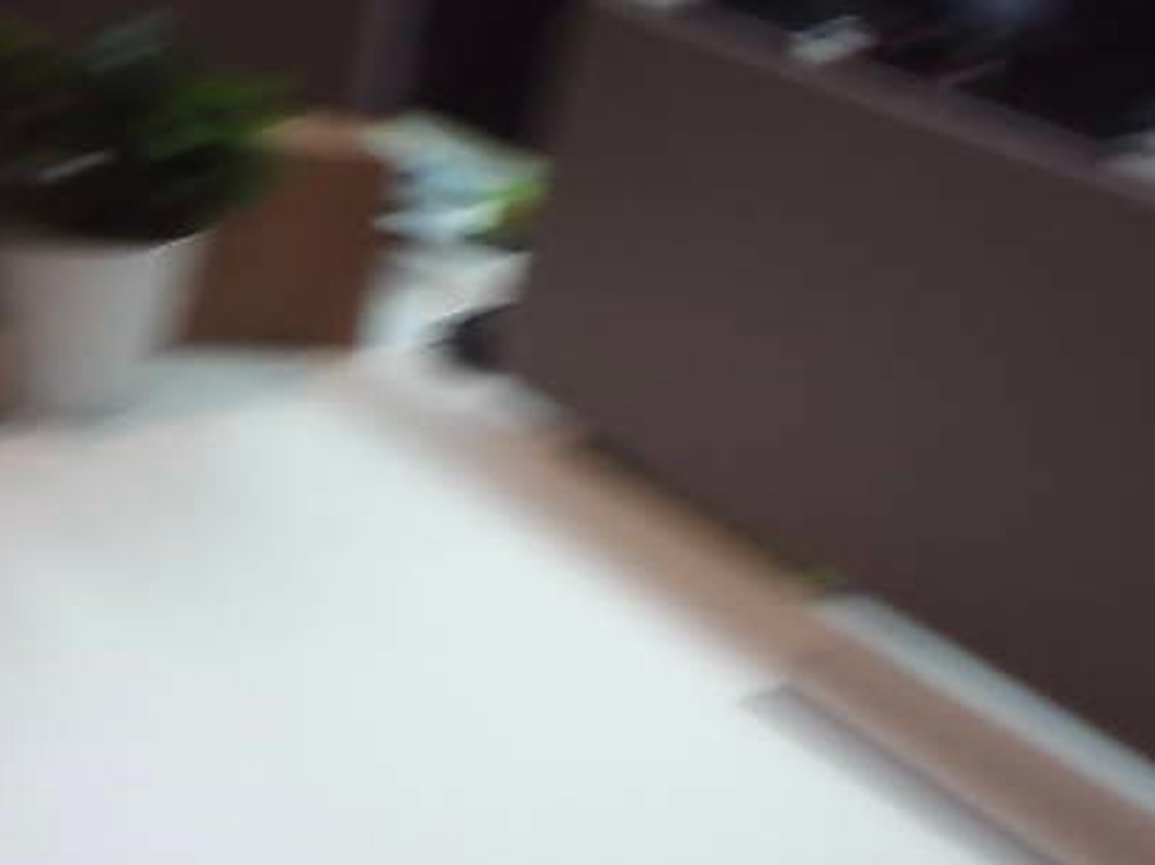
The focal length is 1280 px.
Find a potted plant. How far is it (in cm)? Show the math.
Pixel: (102, 153)
Edges: (41, 412), (61, 52)
Apparent size = sqrt((61 - 41)^2 + (412 - 52)^2) = 361 px
Real size: about 24.1 cm
Depth = focal length * real size / apparent size = 1280 * 24.1 / 361 = 85.5 cm
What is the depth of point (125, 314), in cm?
86.9
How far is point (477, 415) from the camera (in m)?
1.076
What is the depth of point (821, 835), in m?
0.701
